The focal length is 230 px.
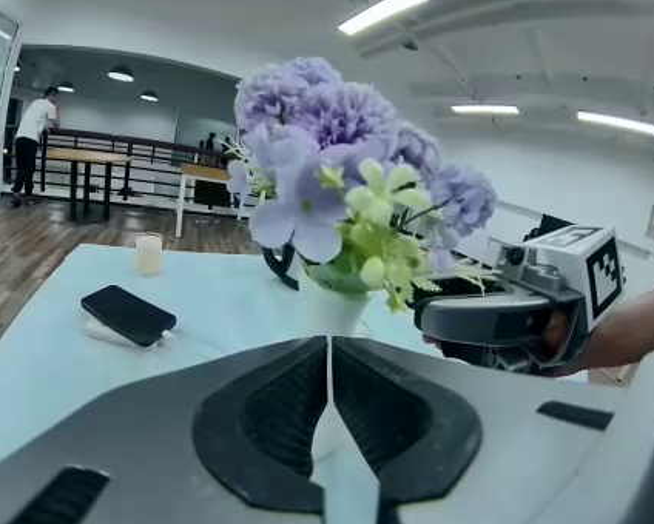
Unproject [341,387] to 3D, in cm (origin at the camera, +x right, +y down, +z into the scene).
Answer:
(0.7, 6.0, 10.6)

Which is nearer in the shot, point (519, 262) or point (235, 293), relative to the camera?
point (519, 262)

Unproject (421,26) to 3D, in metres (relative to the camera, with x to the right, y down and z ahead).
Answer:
(1.312, -3.096, 2.052)

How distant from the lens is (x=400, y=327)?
50.0 centimetres

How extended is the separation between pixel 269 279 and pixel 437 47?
406.4 centimetres

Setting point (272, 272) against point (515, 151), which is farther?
point (515, 151)

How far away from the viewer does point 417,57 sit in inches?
108.59

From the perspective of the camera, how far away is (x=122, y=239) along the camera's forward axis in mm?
1780

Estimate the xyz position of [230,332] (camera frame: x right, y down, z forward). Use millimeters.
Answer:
(-154, 116, 360)

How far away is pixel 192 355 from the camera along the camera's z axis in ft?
0.957

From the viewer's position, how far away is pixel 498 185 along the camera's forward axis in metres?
3.872

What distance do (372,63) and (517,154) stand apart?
331.3cm

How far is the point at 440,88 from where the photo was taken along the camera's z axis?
3.486 meters

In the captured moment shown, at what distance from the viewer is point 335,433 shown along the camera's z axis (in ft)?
0.813

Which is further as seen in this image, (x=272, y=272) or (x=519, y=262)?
(x=272, y=272)

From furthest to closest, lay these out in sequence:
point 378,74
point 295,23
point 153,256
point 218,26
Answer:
1. point 378,74
2. point 295,23
3. point 218,26
4. point 153,256

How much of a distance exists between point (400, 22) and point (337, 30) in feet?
3.442

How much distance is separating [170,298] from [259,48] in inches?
147.67

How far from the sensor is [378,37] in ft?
8.448

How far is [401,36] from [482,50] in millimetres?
1198

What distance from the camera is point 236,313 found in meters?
0.408

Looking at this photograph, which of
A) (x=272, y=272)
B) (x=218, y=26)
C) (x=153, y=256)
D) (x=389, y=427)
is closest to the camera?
(x=389, y=427)

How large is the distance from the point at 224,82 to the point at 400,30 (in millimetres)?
3322
